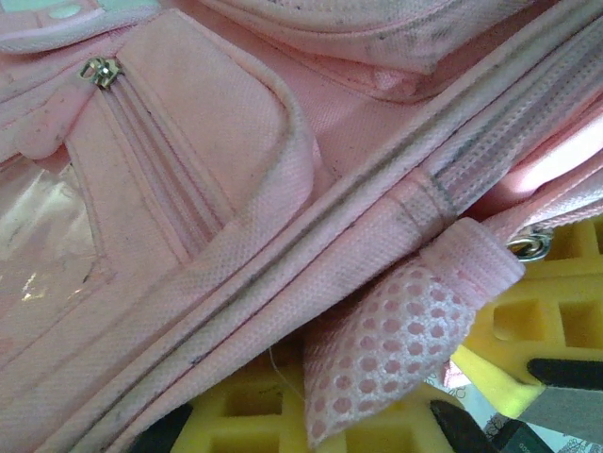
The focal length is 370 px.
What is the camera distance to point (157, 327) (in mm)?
69

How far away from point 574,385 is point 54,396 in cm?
10.2

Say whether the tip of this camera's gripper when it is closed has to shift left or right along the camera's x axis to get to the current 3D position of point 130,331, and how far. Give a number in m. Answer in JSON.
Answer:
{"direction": "left", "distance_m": 0.035}

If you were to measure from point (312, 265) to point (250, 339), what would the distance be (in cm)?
1.7

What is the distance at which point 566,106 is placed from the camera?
2.67 inches

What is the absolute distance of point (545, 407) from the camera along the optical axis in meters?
0.090

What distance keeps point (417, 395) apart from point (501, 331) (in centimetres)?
4.0

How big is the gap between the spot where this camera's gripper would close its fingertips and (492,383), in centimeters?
4.8

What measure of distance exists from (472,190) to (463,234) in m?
0.015

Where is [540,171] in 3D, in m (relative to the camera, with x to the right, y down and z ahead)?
(0.046, -0.011, 0.070)

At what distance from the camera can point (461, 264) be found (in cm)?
6.3

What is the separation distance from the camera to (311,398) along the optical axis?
6.1 centimetres

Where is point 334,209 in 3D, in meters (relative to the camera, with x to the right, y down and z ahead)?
(0.006, -0.004, 0.074)

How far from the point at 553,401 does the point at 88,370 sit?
0.102 meters

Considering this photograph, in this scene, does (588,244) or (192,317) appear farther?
(588,244)

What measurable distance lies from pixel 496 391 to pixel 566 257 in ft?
0.130

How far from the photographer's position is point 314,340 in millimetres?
72

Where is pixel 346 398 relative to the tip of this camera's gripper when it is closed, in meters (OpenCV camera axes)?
(0.005, -0.007, -0.036)

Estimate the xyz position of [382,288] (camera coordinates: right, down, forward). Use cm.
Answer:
(1.4, 1.1, 6.5)

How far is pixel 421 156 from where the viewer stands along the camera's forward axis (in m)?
0.074

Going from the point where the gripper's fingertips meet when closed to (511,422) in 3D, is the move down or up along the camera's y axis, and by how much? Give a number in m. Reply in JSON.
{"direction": "down", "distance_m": 0.070}

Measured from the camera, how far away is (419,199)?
0.072 metres

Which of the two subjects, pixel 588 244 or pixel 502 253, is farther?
pixel 588 244

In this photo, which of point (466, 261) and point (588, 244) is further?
point (588, 244)

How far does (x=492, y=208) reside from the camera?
7.5 centimetres
